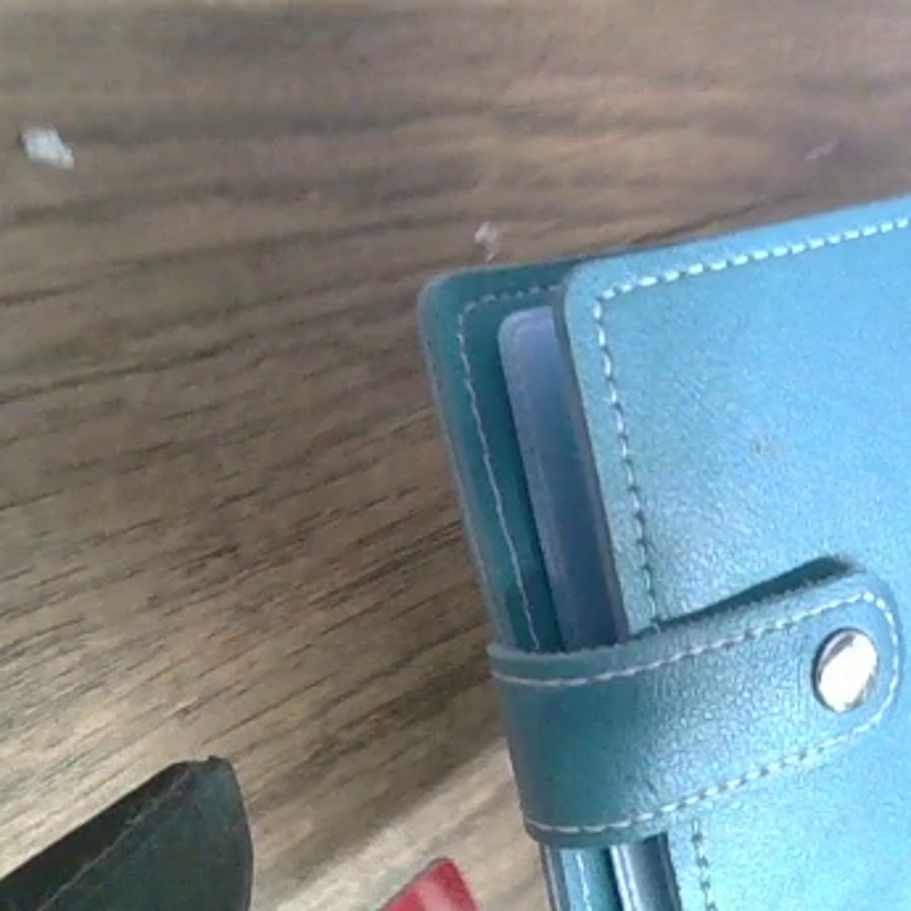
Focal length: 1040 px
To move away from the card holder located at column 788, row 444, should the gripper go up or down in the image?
Down
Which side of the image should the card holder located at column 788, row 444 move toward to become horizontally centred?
Left
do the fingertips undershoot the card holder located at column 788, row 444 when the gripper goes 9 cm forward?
Nope
